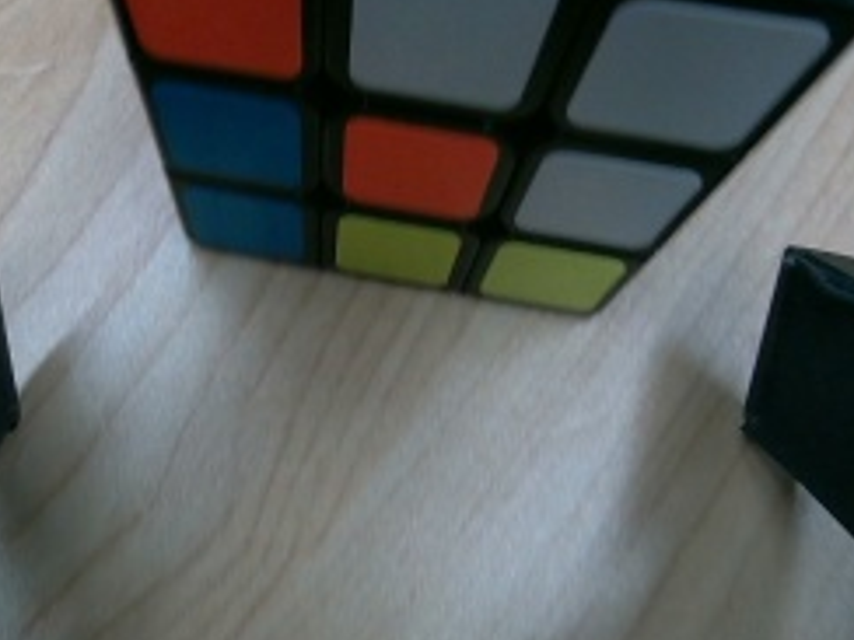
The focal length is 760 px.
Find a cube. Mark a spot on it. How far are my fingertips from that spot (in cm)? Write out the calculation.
Where the fingertips would meet: at (393, 311), depth ≈ 11.2 cm
Cube: at (477, 71), depth ≈ 6.2 cm
Ahead = object depth - fingertip depth = 6.2 - 11.2 = -5.0 cm
Right of the fingertips ≈ 0.3 cm
Down from the fingertips ≈ -2.0 cm
Straight-line distance = sqrt(ahead^2 + right^2 + down^2) = sqrt((-5.0)^2 + 0.3^2 + (-2.0)^2) = 5.4 cm
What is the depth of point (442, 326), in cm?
10.1
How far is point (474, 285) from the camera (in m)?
0.098
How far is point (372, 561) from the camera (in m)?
0.090
